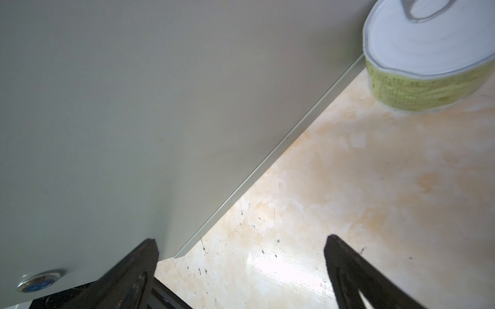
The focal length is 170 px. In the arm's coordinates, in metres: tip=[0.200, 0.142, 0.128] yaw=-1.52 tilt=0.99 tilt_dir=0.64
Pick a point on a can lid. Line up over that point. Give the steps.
Can lid: at (428, 39)
Spot straight below the gripper: (311, 224)
Error right in the picture ~ 0.104 m
Error up in the picture ~ 0.108 m
Picture right, in the arm's axes = (cos(yaw), sin(yaw)) = (cos(-1.52), sin(-1.52)) = (0.051, -0.999)
Picture up, in the arm's axes = (-sin(yaw), cos(yaw)) = (0.999, 0.051)
Move = error right * picture right + error up * picture up = 0.104 * (0.051, -0.999) + 0.108 * (0.999, 0.051) = (0.113, -0.098) m
New position = tip + move = (0.200, 0.142) + (0.113, -0.098) = (0.313, 0.044) m
Distance to move = sqrt(0.113**2 + (-0.098)**2) = 0.150 m
Already lined up (within 0.02 m)? 0.150 >= 0.02, so no
